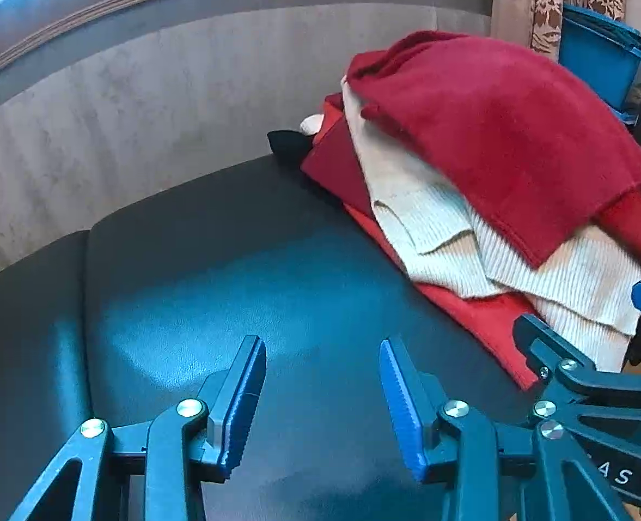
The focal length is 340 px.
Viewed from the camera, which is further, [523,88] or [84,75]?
[84,75]

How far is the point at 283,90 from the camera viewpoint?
1.882 ft

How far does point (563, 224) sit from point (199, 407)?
319 millimetres

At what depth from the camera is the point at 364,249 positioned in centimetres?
38.0

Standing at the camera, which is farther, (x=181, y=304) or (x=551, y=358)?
(x=181, y=304)

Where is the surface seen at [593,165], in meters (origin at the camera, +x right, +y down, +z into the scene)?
(0.261, -0.088, 0.231)

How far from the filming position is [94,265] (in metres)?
0.382

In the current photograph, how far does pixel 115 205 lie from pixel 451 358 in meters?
0.609

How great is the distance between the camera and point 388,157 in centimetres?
37.5

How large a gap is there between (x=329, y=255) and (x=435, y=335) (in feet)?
0.487

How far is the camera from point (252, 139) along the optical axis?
24.12 inches

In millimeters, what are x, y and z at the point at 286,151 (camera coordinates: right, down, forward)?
(-52, -165, 489)

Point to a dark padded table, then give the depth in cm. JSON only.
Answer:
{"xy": [231, 289], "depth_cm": 34.8}

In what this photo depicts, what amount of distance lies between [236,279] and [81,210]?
41.2 centimetres

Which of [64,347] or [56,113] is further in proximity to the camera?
[56,113]

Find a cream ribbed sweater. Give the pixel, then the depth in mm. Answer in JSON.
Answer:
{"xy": [438, 223], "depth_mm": 331}

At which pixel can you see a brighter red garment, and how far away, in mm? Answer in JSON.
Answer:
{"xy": [487, 316], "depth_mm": 284}

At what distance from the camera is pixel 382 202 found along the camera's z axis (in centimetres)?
36.9

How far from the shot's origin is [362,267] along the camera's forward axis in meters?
0.361

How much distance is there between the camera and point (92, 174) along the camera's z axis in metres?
0.488

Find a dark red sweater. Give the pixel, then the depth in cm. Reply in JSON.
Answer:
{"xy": [504, 136], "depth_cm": 26.9}
